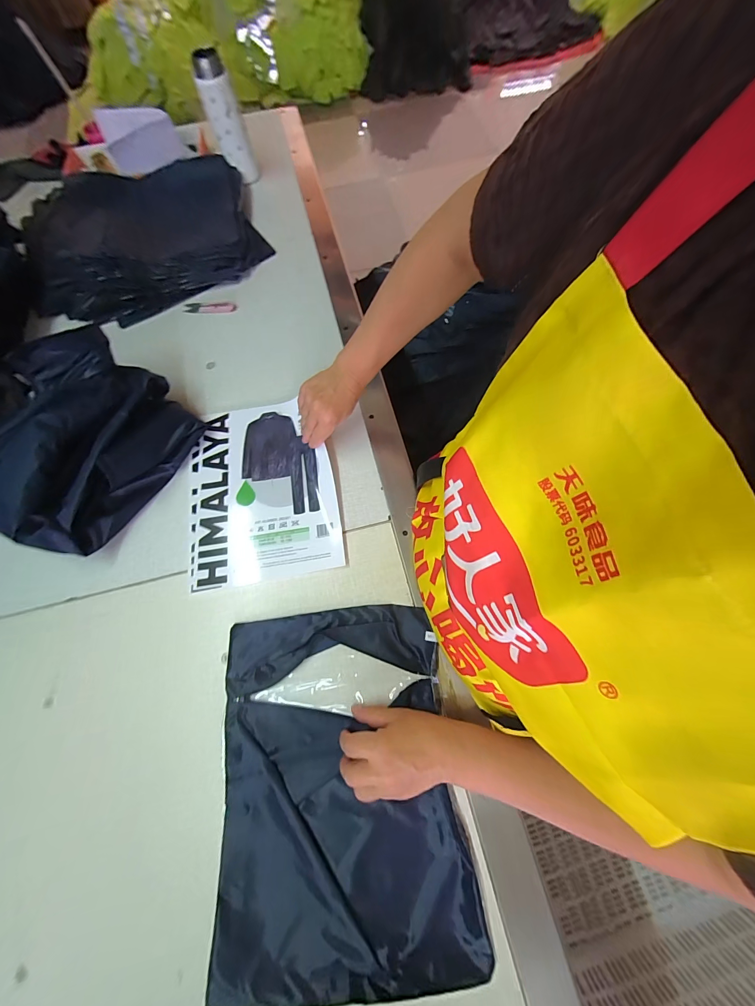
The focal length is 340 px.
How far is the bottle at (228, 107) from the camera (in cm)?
71.4
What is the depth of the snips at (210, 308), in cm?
65.9
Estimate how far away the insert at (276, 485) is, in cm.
50.9
